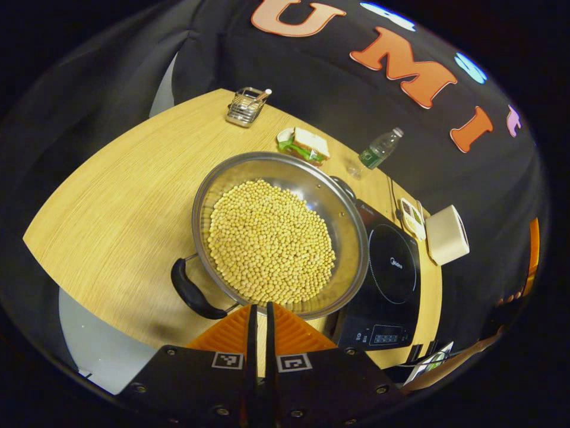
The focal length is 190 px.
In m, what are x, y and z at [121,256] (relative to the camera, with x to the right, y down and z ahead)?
(-0.202, 0.061, 0.162)

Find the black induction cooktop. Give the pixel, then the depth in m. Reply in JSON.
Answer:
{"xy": [387, 273], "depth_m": 0.311}

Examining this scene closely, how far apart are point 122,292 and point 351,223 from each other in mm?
351

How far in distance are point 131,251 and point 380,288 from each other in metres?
0.393

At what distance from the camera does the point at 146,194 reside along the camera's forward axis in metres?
0.225

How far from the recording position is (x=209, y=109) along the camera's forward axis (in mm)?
431

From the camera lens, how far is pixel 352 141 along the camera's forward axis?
2.230 ft

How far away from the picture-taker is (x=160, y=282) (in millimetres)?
174

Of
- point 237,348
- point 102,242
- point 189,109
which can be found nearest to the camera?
point 237,348

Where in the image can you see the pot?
[279, 235]

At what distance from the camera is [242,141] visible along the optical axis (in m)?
0.404

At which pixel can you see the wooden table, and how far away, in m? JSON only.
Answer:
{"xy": [120, 208], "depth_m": 0.191}

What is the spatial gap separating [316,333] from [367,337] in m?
0.217

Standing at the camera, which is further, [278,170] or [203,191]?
[278,170]

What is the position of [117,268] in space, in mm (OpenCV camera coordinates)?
(-201, 77, 152)

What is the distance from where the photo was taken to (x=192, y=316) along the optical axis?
0.170m

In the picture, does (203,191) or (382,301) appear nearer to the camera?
(203,191)

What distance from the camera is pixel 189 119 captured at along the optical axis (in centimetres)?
36.8

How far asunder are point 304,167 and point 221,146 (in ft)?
0.630

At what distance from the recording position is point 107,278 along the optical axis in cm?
13.7
